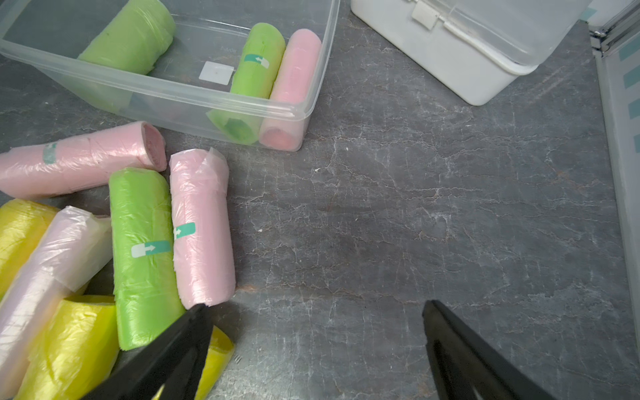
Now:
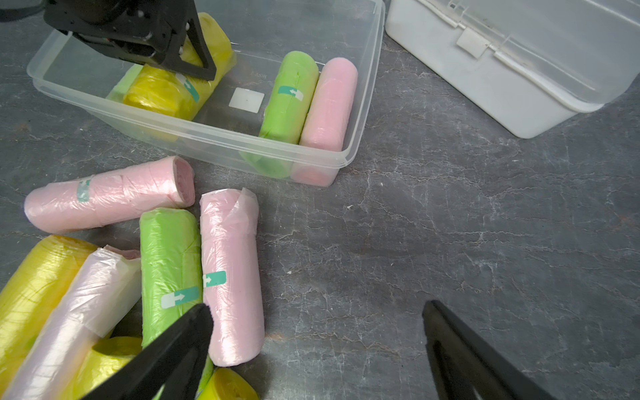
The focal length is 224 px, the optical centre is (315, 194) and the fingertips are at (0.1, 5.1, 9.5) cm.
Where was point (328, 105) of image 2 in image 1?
[293, 72]
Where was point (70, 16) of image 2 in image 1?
out of view
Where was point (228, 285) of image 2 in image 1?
[197, 235]
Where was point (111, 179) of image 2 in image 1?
[78, 142]
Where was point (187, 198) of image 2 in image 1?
[159, 165]
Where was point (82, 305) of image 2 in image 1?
[52, 258]
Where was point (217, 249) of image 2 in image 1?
[186, 203]
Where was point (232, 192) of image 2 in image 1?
[201, 152]
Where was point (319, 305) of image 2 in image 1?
[289, 258]
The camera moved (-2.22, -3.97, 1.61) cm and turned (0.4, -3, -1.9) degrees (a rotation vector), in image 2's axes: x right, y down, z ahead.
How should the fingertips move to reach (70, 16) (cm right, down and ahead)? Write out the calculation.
In image 1: out of view, so can't triangulate
Depth ≈ 15.7 cm
Right of the camera ≈ -17.2 cm
Down from the camera ≈ -11.6 cm
From the fingertips = (right, down, depth) − fingertips = (-17.2, -11.6, 15.7) − (0.1, 5.1, 9.5) = (-17.3, -16.7, 6.2) cm
Between the fingers? no
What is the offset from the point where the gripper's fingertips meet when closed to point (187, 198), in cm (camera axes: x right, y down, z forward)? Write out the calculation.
In image 1: (159, 165)
Lens distortion: small
Corrected for the turn = (159, 165) rotated by (-0.4, 3, 1.9) degrees = (177, 163)
Shift in y = 163 − 198 = -35 px
Pixels from centre = 163 − 194 = -31 px
Depth = (focal length × move down − pixels from centre × move ahead) ÷ shift = (224 × (-3.97) − (-31) × 1.61) ÷ (-35) = (-889.28 − (-49.91)) ÷ (-35) = -839.37 ÷ (-35) = 24.0 cm
Right of the camera = (x − centre x) × depth ÷ focal length = (187 − 315) × 24.0 ÷ 224 = -13.7 cm
Down from the camera = (y − centre y) × depth ÷ focal length = (198 − 194) × 24.0 ÷ 224 = 0.4 cm
From the fingertips = (right, down, depth) − fingertips = (-13.7, 0.4, 24.0) − (0.1, 5.1, 9.5) = (-13.8, -4.7, 14.5) cm
Between the fingers? no
